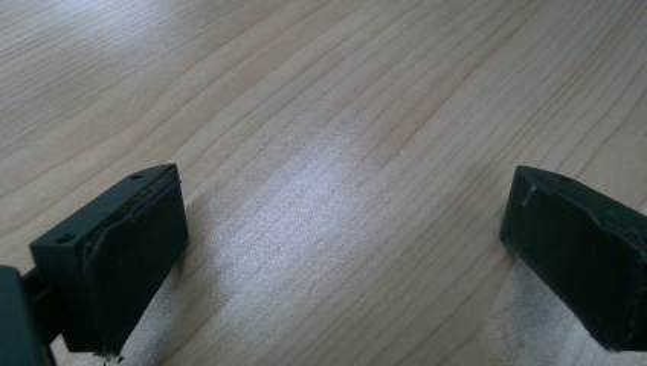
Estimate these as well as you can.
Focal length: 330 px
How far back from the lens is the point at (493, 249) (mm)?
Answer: It's 98 millimeters away.
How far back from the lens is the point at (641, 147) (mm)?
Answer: It's 112 millimeters away.
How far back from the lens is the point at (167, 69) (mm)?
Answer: It's 121 millimeters away.
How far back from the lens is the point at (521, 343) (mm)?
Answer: It's 88 millimeters away.
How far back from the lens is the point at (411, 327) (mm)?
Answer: It's 89 millimeters away.
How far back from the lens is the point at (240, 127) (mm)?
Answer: It's 112 millimeters away.
